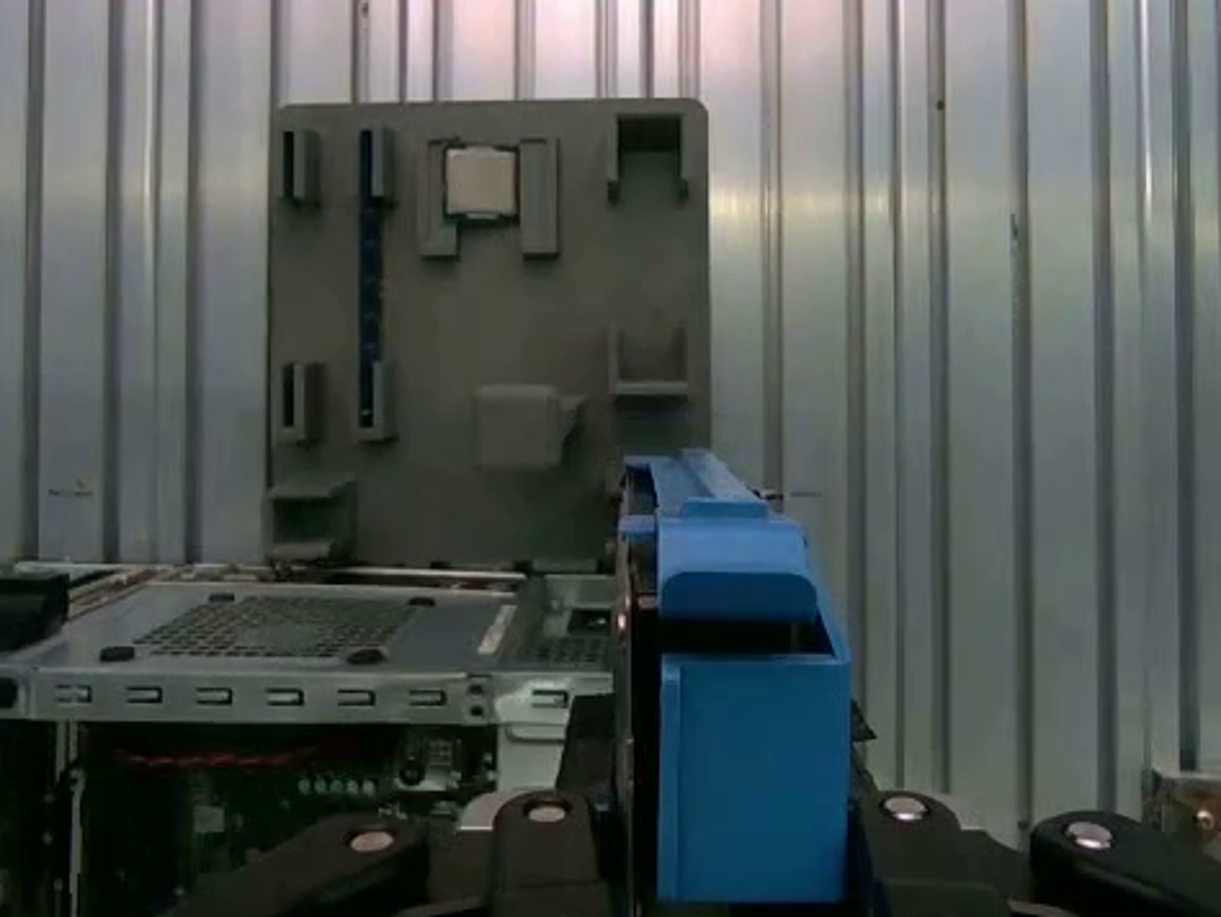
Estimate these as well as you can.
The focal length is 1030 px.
In real life, the one that is shorter in length out of the small square chip seen at (482, 181) and the grey fixture plate seen at (493, 338) is the small square chip.
the disk seen at (732, 712) is the destination; in depth from the camera, the grey fixture plate seen at (493, 338) goes closer
The grey fixture plate seen at (493, 338) is placed, relative to the disk seen at (732, 712), to the left in this shot.
Which way the disk seen at (732, 712) moves to reach the small square chip seen at (482, 181), left or right in the image: left.
Pushing the small square chip seen at (482, 181) to the disk seen at (732, 712) moves it, in depth from the camera, closer
Vertical direction in the photo, the small square chip seen at (482, 181) to the grey fixture plate seen at (493, 338): down.
The way the small square chip seen at (482, 181) must go, vertically in the frame, to land at the disk seen at (732, 712) is down.
